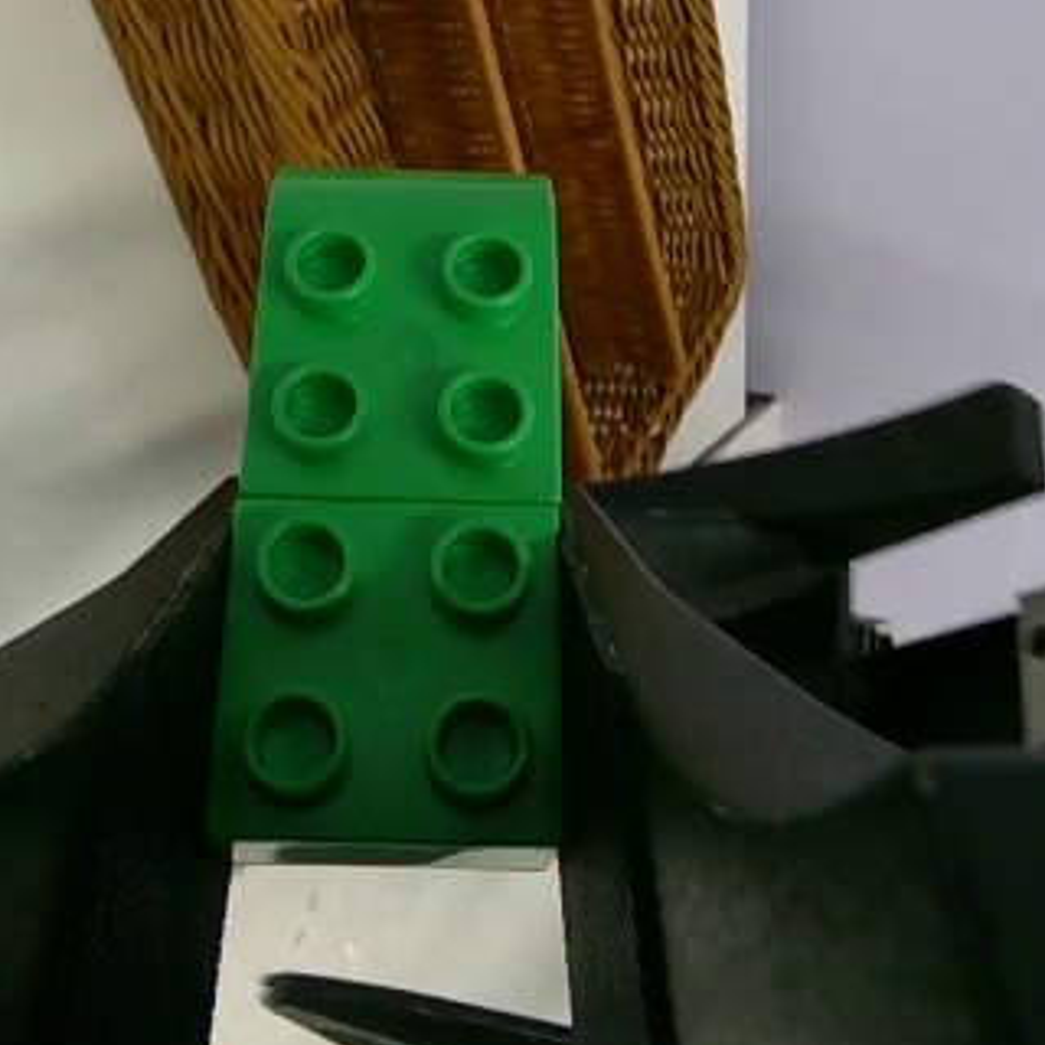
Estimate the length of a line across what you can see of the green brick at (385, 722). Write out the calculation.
True size ≈ 3.2 cm
Edge pixels: (384, 859), (389, 503)
Size in pixels = √((389 − 384)² + (859 − 503)²) = 356 px
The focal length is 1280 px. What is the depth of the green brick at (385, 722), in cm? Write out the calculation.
Distance = focal length × true size / size in pixels = 1280 × 3.2 / 356 = 11.5 cm
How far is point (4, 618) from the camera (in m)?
0.34
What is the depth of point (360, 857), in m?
0.12
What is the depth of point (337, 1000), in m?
0.20
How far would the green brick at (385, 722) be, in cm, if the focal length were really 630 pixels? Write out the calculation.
Distance = focal length × true size / size in pixels = 630 × 3.2 / 356 = 5.7 cm
